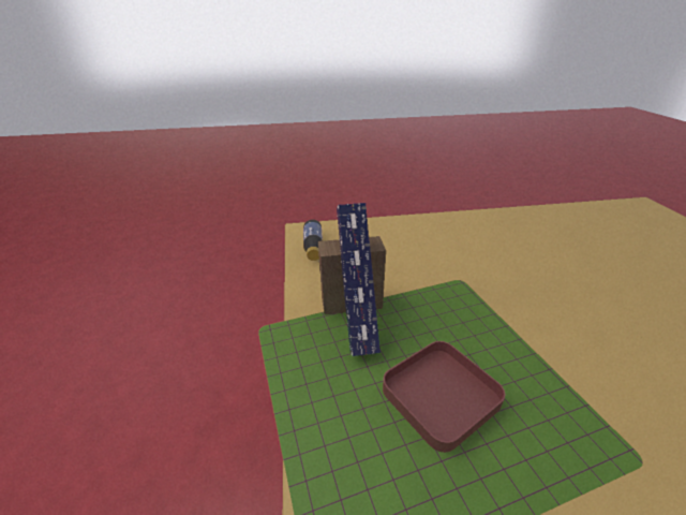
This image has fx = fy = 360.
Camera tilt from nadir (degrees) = 56
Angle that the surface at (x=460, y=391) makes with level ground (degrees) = 0
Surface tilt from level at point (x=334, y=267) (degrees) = 90
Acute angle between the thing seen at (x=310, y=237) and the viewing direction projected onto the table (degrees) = 4
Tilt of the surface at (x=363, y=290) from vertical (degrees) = 35
